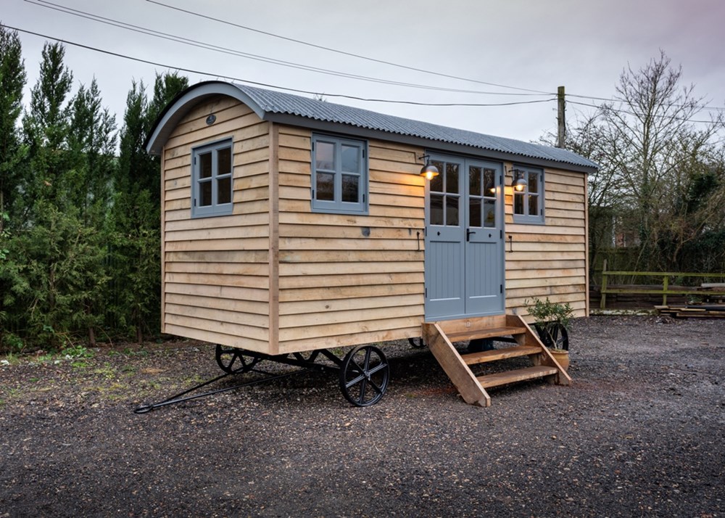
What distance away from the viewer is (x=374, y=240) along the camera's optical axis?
18.3 ft

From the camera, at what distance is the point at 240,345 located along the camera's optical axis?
17.0ft

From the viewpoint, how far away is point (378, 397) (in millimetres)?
5449

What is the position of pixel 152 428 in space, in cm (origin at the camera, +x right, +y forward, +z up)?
(-177, 461, -143)

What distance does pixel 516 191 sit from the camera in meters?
7.00

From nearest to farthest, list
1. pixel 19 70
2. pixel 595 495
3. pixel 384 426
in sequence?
pixel 595 495
pixel 384 426
pixel 19 70

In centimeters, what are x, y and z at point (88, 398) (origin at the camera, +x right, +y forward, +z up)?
(-280, 558, -142)

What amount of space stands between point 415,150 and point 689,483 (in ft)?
12.9

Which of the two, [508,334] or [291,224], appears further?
[508,334]

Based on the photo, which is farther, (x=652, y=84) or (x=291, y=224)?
(x=652, y=84)

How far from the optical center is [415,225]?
596 centimetres

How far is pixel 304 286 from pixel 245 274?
0.59 meters

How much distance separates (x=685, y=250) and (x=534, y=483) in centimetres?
1362

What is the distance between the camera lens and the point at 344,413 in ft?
16.6

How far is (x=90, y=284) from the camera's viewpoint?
7.83m

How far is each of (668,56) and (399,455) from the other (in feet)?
54.3

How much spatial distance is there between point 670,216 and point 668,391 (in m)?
10.1

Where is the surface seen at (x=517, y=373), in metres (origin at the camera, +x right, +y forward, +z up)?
(1.69, 5.98, -1.26)

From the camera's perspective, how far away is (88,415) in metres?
5.00

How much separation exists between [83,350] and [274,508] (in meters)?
5.65

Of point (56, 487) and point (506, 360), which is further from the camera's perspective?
point (506, 360)

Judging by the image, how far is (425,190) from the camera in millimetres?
6062

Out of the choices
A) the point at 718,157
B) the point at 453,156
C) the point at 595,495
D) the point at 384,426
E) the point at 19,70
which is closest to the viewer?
the point at 595,495
